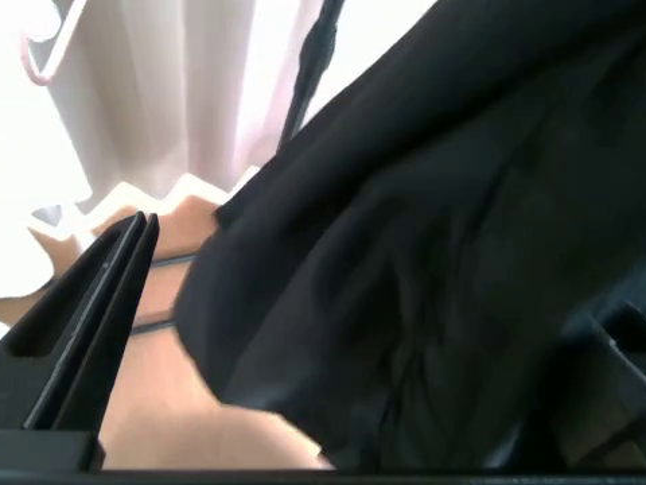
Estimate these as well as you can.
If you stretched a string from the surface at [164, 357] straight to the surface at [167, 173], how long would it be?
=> 45.9 centimeters
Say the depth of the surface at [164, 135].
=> It's roughly 93.8 centimeters from the lens.
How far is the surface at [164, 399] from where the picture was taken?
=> Roughly 101.4 centimeters.
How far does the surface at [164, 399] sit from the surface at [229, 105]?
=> Roughly 68.7 centimeters.
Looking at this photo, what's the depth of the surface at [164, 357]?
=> About 105.2 centimeters from the camera.
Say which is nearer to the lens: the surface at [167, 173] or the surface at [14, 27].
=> Should be the surface at [14, 27].
